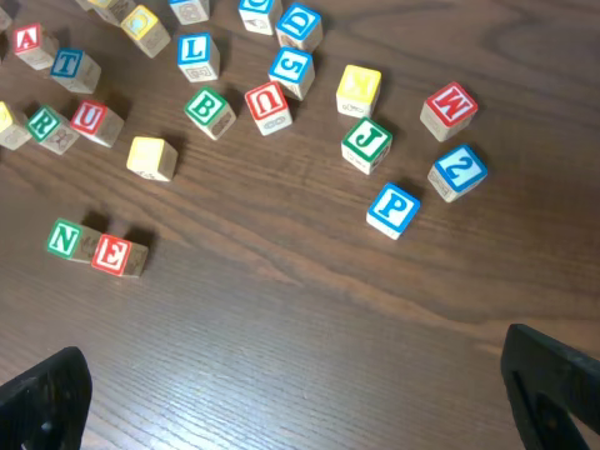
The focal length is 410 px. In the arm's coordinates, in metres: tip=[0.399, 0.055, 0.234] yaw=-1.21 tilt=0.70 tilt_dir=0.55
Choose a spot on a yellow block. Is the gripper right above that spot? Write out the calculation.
Yellow block: pixel (359, 86)
Where the gripper would land: (331, 343)
Error right in the picture ≈ 0.030 m
Error up in the picture ≈ 0.204 m
Picture right, in the arm's axes = (cos(yaw), sin(yaw)) = (cos(-1.21), sin(-1.21)) = (0.353, -0.936)
Picture up, in the arm's axes = (-sin(yaw), cos(yaw)) = (0.936, 0.353)
Move = error right × picture right + error up × picture up = 0.030 × (0.353, -0.936) + 0.204 × (0.936, 0.353) = (0.202, 0.044) m
New position = tip + move = (0.399, 0.055) + (0.202, 0.044) = (0.601, 0.099) m
Distance to move = √(0.202² + 0.044²) = 0.207 m
Lined up (within 0.02 m)? 0.207 ≥ 0.02, so no
